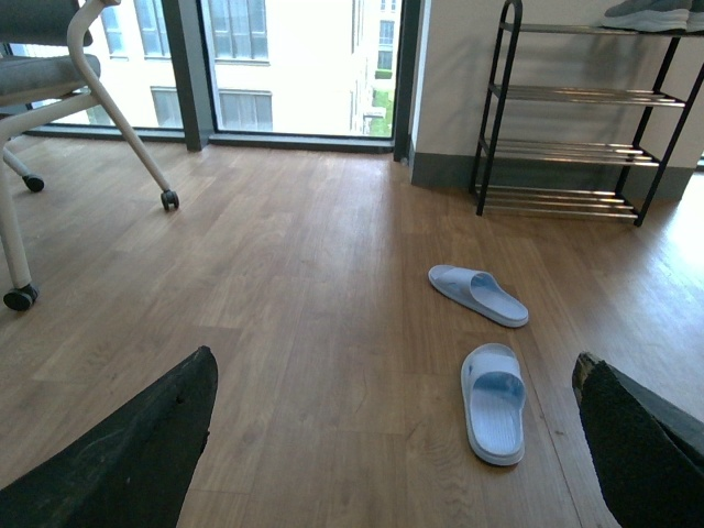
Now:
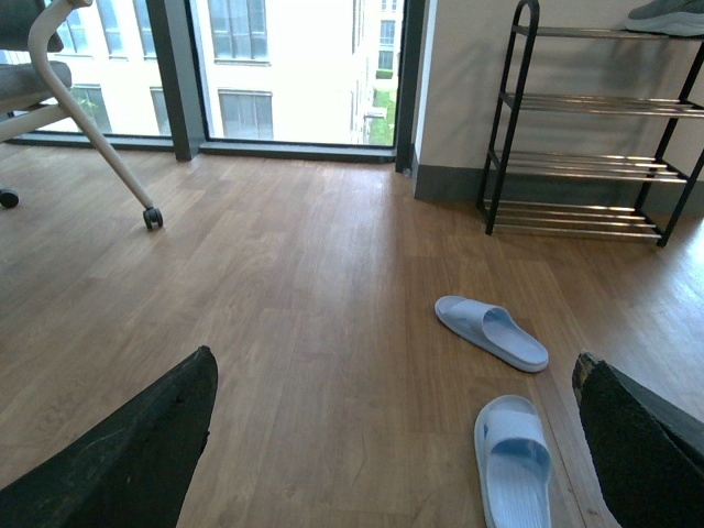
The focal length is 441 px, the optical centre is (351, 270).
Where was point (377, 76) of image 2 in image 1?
[377, 76]
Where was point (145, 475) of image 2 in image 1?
on the gripper
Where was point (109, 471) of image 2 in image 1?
on the gripper
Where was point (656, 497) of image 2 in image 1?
on the gripper
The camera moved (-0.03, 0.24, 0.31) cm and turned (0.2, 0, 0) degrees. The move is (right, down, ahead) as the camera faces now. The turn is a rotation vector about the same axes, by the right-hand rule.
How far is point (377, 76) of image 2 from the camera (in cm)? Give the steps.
Match in image 1: (377, 76)
Lens distortion: small
With the camera's turn undone = (377, 76) rotated by (-0.2, 0, 0) degrees = (377, 78)
Parallax in y = 78 - 76 = 2 px, too small to triangulate
Estimated depth ~ 178.8 cm
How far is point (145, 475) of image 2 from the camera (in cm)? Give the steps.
Match in image 1: it moves with the camera, so can't triangulate
Estimated depth ~ 7.0 cm
